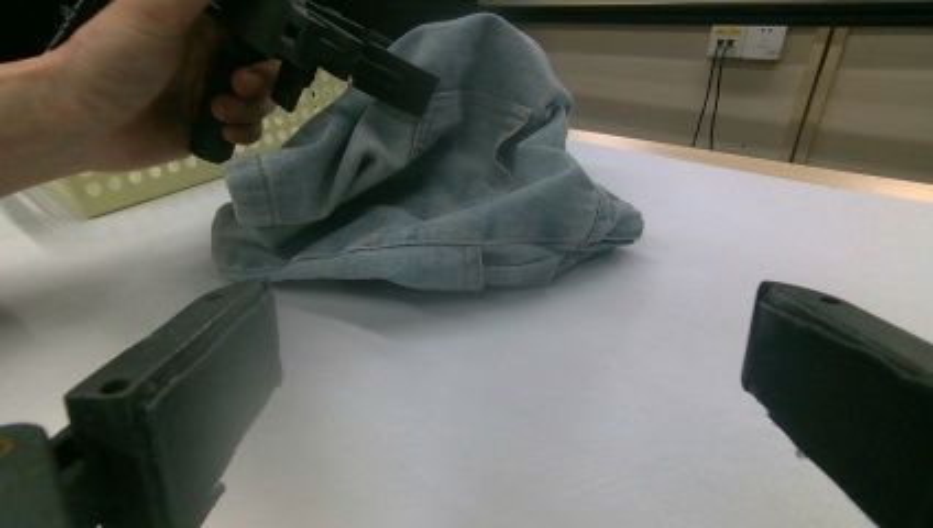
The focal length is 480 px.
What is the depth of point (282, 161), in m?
0.248
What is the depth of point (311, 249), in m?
0.266
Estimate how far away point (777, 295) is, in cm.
8.0
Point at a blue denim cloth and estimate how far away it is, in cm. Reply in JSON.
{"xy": [441, 201], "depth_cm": 26.2}
